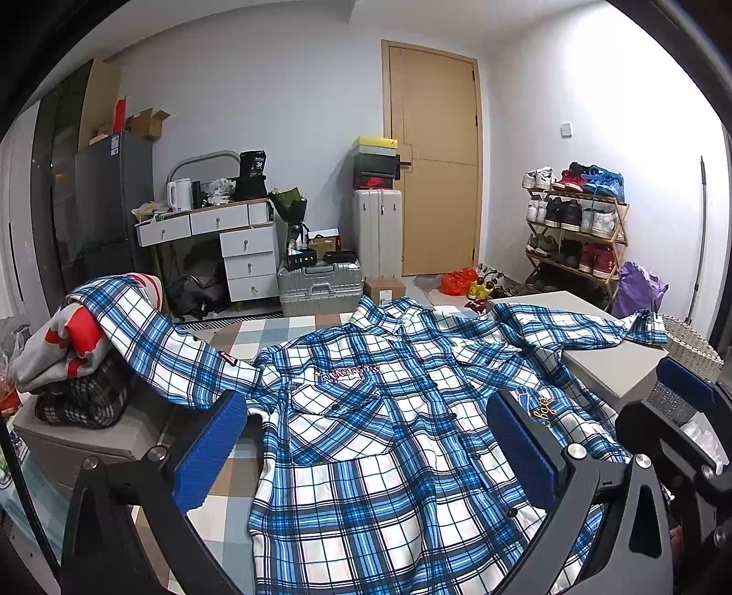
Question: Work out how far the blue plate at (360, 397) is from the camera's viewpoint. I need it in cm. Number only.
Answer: not in frame

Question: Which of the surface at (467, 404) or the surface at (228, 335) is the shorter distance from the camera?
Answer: surface at (467, 404)

